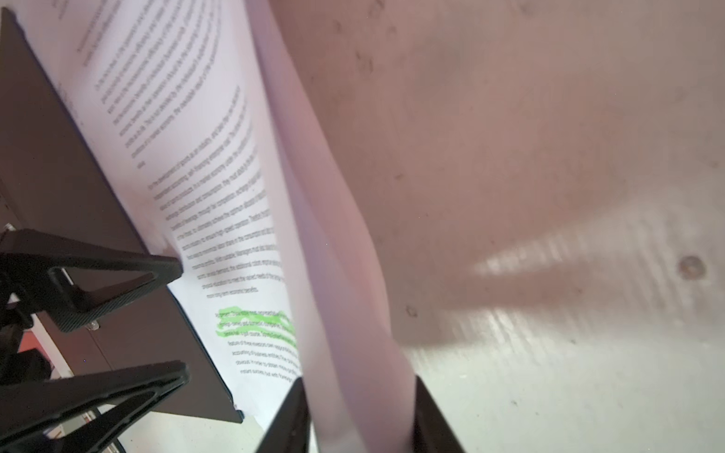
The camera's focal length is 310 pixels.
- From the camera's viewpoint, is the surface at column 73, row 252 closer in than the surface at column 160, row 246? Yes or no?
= Yes
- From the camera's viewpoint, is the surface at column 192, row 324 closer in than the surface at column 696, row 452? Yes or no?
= No
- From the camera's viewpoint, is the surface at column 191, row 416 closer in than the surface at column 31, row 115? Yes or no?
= No
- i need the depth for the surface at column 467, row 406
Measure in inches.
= 4.9
